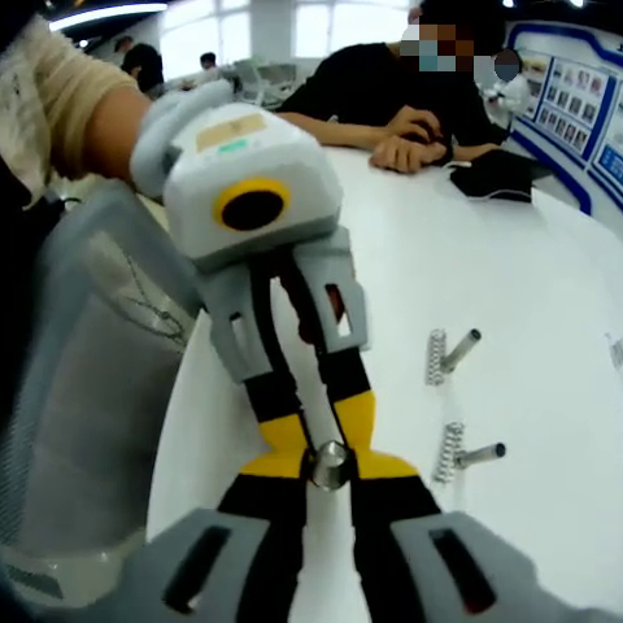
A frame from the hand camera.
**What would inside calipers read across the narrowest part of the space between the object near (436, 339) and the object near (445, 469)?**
4 cm

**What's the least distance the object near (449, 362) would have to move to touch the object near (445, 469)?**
5 cm

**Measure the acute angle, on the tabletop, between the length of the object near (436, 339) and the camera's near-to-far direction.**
16 degrees

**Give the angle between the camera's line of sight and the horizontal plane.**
55 degrees

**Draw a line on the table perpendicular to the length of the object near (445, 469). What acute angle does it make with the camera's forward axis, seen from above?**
68 degrees

